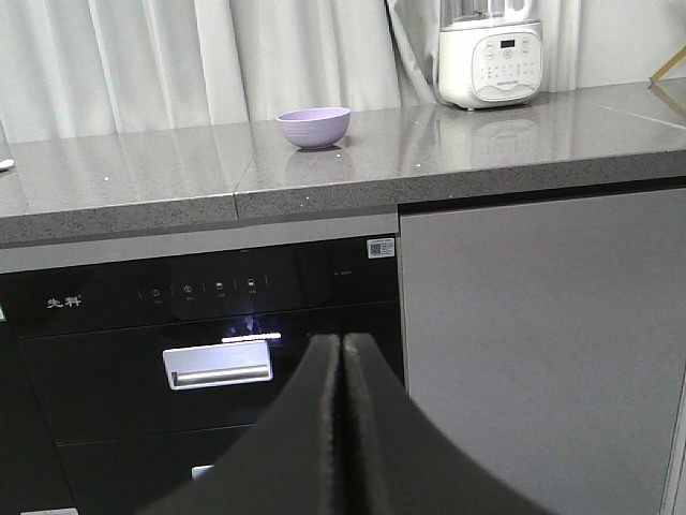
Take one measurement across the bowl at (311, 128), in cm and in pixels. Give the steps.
Physical size ≈ 11.3 cm
Endpoints: (282, 131), (347, 126)
Size in pixels = √((347 - 282)² + (131 - 126)²) = 65 px
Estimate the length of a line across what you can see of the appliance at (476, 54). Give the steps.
Physical size ≈ 21.8 cm
Endpoints: (440, 54), (542, 54)
Size in pixels = 542 - 440 = 102 px
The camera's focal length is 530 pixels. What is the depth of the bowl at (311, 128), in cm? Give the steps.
Depth = focal length × physical size / size in pixels = 530 × 11.3 / 65 = 92.1 cm
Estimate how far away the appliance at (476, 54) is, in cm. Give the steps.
Depth = focal length × physical size / size in pixels = 530 × 21.8 / 102 = 113.3 cm
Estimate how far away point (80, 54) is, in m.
1.263
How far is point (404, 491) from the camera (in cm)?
6.3
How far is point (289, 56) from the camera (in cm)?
128.5
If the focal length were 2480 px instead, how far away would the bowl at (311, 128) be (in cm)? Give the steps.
Depth = focal length × physical size / size in pixels = 2480 × 11.3 / 65 = 431.1 cm
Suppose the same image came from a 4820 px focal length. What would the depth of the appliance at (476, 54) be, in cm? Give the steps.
Depth = focal length × physical size / size in pixels = 4820 × 21.8 / 102 = 1030.2 cm
